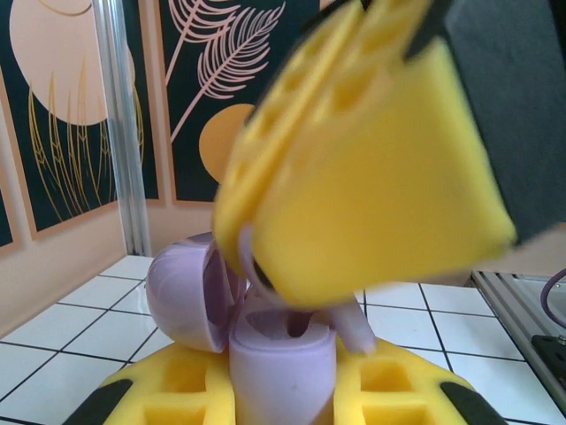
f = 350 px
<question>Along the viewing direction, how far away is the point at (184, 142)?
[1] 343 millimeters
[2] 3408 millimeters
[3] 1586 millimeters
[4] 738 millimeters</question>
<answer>4</answer>
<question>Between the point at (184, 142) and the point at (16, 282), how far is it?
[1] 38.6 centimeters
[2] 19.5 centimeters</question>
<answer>1</answer>
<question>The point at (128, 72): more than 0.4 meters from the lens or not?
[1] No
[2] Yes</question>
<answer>2</answer>
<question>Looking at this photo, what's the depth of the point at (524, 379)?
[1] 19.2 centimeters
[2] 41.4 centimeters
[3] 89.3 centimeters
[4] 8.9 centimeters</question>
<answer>2</answer>
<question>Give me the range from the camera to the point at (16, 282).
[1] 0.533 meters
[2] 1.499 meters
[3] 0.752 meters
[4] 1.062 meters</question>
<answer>1</answer>
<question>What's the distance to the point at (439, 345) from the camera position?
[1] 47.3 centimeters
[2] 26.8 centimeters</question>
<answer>1</answer>
